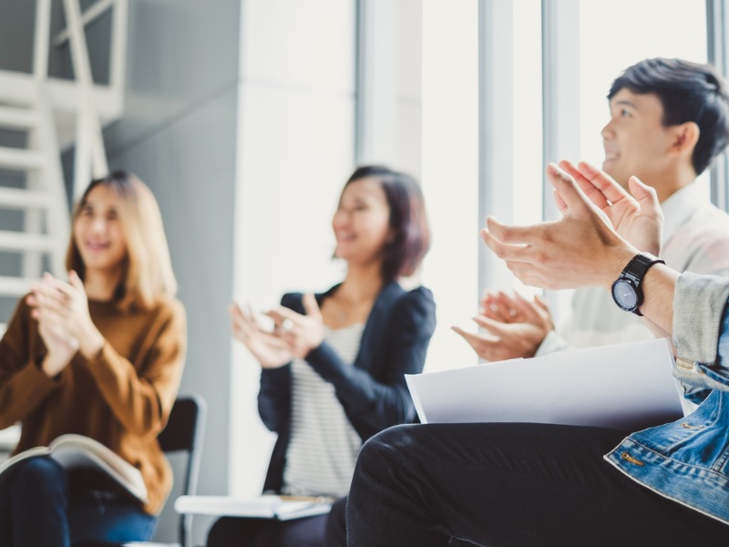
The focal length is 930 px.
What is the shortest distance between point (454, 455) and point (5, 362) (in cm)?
217

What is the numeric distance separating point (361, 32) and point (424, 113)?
0.56 m

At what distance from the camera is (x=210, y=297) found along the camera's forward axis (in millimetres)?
4010

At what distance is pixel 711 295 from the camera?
979 millimetres

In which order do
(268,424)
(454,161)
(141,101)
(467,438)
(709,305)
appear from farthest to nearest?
(141,101) → (454,161) → (268,424) → (467,438) → (709,305)

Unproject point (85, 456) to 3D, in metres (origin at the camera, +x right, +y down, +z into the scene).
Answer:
(-0.72, 0.47, 2.44)

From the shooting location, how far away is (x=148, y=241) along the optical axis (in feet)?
9.92

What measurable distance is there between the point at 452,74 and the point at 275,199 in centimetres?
92

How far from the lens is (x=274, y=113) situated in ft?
12.8

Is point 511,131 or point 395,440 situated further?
point 511,131

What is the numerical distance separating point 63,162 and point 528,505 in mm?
5224

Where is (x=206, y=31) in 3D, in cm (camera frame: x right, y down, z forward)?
(-72, -110, 424)

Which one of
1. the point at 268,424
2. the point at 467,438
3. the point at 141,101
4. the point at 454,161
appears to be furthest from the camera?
the point at 141,101

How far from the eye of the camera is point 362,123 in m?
3.99

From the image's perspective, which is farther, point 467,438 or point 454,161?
point 454,161

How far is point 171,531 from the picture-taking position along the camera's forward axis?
166 inches

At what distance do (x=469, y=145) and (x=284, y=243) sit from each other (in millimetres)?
958

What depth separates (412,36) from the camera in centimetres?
388

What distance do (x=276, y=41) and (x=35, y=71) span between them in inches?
67.8

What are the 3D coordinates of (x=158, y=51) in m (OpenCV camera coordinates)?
(-1.05, -1.13, 4.78)

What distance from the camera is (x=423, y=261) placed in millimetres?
3111

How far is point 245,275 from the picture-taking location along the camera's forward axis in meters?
3.81

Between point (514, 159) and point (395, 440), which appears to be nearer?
point (395, 440)
